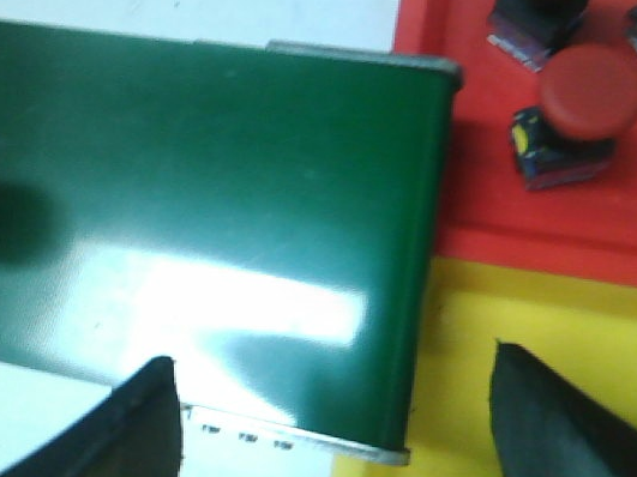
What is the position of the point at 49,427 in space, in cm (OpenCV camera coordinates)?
(-13.4, 9.5, 30.2)

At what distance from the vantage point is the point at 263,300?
22.7 cm

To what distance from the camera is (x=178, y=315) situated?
0.757ft

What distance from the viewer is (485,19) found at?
30.6 centimetres

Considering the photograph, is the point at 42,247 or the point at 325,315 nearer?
the point at 325,315

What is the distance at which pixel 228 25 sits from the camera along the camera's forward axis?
1.075ft

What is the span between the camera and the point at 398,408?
0.700 feet

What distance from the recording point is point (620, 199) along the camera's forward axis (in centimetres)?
27.5

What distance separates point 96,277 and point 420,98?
147 millimetres

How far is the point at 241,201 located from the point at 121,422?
0.503ft

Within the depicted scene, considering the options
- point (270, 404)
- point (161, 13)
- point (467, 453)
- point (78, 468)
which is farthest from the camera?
point (161, 13)

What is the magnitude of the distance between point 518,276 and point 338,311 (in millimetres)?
86

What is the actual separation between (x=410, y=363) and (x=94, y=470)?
0.506 ft

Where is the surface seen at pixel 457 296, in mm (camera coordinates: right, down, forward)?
(66, 28, 279)

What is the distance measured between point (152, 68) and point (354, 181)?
0.326 ft

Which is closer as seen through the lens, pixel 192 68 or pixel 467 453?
pixel 192 68

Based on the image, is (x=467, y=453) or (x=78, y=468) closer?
(x=78, y=468)

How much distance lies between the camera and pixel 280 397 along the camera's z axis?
8.64 inches

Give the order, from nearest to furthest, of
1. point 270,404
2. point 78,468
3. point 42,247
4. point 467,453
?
1. point 78,468
2. point 270,404
3. point 42,247
4. point 467,453

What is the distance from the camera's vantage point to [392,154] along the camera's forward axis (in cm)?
23.0

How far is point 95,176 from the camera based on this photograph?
0.246 metres

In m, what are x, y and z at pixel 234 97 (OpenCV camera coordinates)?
(-0.035, -0.058, 0.244)

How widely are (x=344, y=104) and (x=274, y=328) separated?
9.3 cm
